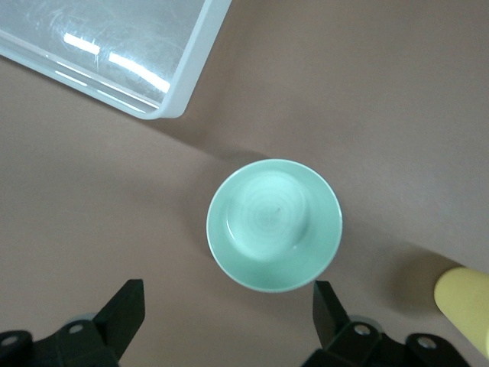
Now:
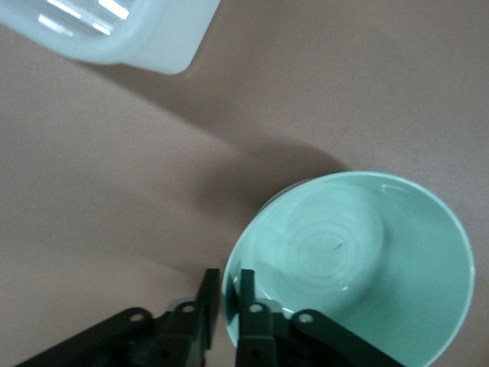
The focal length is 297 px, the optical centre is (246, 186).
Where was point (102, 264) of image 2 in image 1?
[137, 231]
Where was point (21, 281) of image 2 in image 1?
[89, 244]
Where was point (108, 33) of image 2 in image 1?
[158, 107]
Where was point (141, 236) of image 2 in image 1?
[160, 211]
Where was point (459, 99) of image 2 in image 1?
[337, 119]
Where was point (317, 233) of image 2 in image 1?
[264, 202]
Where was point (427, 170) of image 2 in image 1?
[325, 161]
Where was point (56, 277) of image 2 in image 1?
[110, 240]
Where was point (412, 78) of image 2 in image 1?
[308, 110]
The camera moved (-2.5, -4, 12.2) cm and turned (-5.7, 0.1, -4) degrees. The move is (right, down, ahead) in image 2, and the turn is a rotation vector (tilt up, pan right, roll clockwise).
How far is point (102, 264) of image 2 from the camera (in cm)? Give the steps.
In image 1: (137, 231)
Lens distortion: small
Without the rotation = (137, 231) rotated by (5.7, -0.1, 4) degrees = (136, 194)
Disparity in y = 194 - 264 = -70 px
Pixels from centre = 194 - 186 = 8 px
Depth = (focal length * move down - pixels from centre * move ahead) / disparity = (297 * (-4) - 8 * 12.2) / (-70) = (-1188 - 97.6) / (-70) = -1285.6 / (-70) = 18.4 cm
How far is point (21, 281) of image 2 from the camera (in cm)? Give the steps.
In image 1: (89, 244)
Lens distortion: small
Without the rotation = (89, 244) rotated by (5.7, -0.1, 4) degrees = (88, 203)
Disparity in y = 203 - 281 = -78 px
Pixels from centre = 203 - 186 = 17 px
Depth = (focal length * move down - pixels from centre * move ahead) / disparity = (297 * (-4) - 17 * 12.2) / (-78) = (-1188 - 207.4) / (-78) = -1395.4 / (-78) = 17.9 cm
